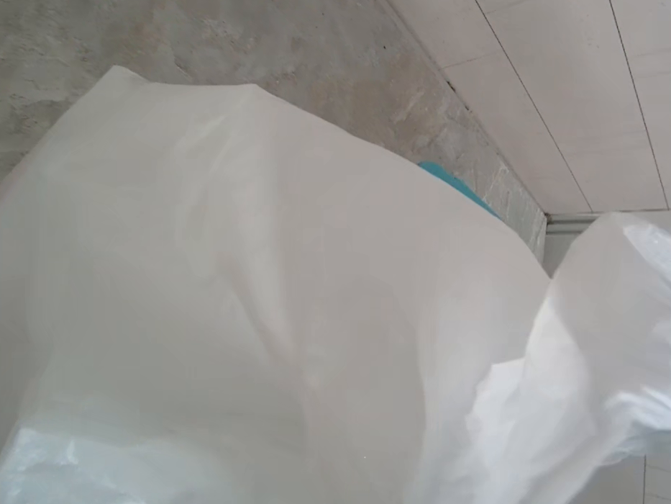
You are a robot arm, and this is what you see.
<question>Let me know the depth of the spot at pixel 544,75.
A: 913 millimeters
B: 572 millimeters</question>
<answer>B</answer>
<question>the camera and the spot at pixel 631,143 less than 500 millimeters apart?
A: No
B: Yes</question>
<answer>A</answer>
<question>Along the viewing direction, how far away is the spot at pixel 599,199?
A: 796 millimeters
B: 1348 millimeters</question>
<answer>A</answer>
